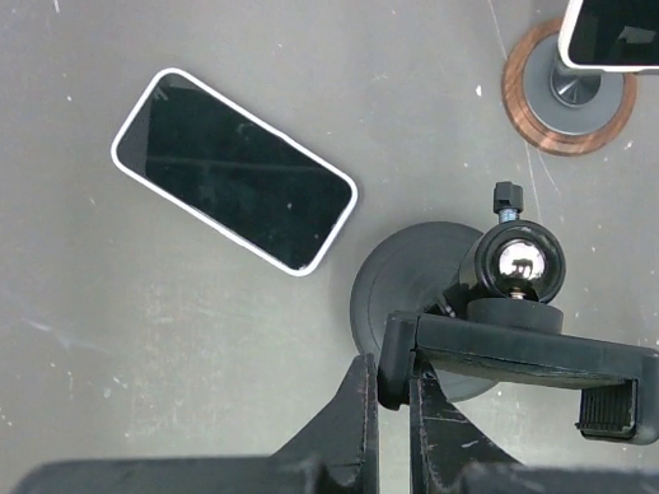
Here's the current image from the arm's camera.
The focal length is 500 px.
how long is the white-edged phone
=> 149 millimetres
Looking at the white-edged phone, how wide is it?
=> 71 millimetres
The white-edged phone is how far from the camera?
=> 323 millimetres
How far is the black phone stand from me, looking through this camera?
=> 130 millimetres
